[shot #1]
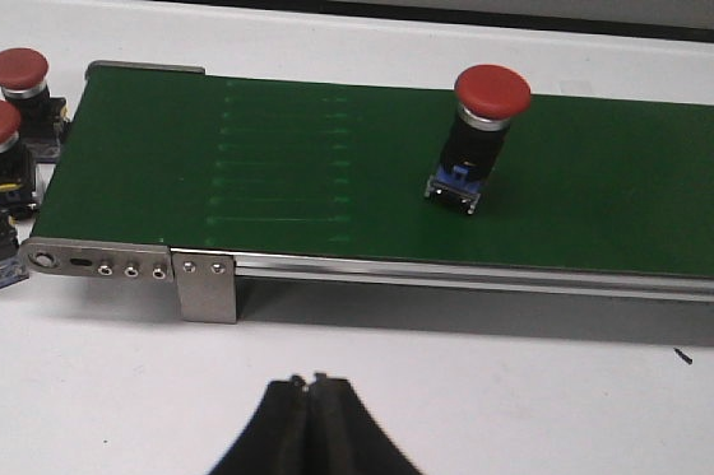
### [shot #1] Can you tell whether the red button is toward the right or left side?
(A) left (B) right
B

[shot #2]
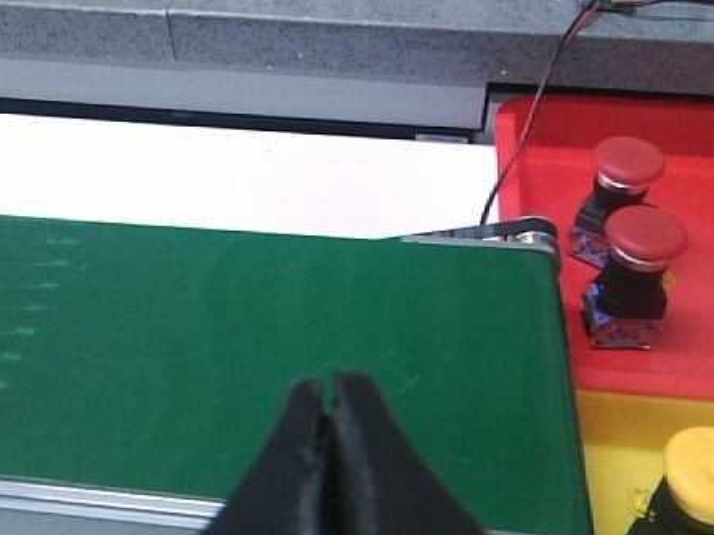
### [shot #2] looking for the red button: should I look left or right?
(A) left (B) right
B

